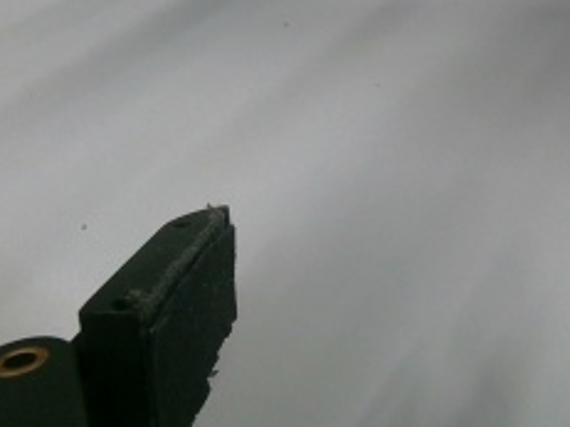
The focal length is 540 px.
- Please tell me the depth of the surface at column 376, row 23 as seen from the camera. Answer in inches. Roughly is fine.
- 10 inches
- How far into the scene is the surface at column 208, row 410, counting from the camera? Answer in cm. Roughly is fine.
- 15 centimeters
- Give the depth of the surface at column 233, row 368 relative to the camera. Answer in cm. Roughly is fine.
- 16 centimeters
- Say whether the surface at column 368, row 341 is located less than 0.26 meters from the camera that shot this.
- yes
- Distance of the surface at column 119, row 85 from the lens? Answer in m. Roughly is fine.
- 0.25 meters
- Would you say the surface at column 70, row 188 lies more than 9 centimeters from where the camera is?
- yes
